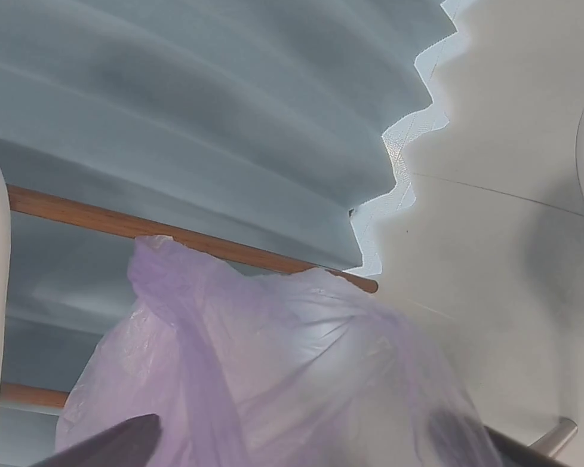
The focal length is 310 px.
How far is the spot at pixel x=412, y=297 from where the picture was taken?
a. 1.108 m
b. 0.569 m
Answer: b
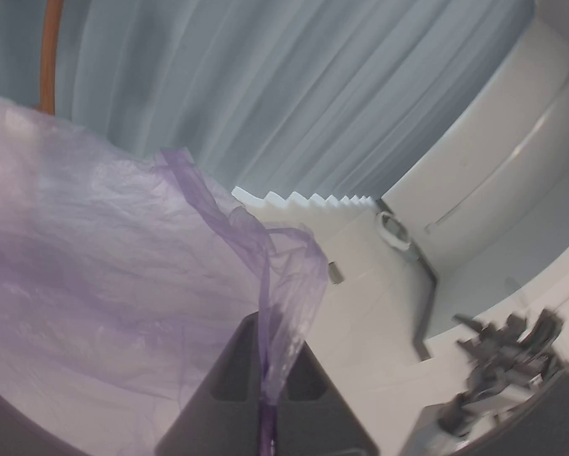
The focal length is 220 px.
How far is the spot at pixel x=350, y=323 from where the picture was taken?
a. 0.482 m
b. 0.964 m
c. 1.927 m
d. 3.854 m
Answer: b
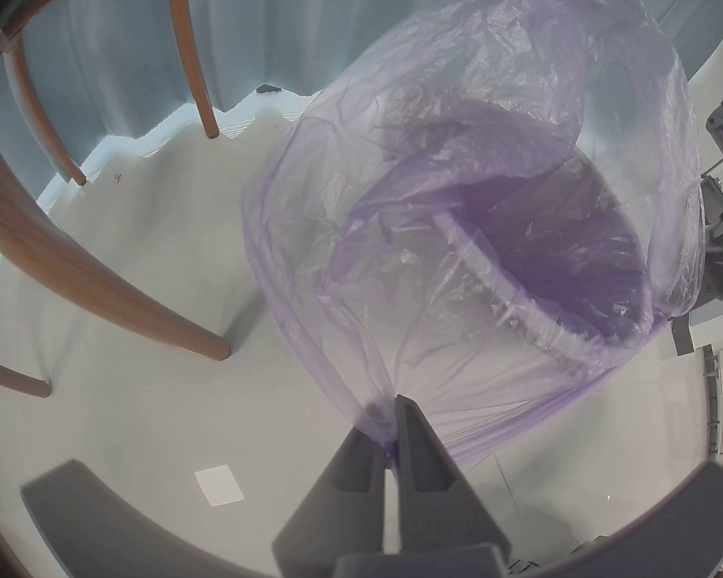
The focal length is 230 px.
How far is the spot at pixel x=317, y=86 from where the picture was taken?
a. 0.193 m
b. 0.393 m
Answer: b
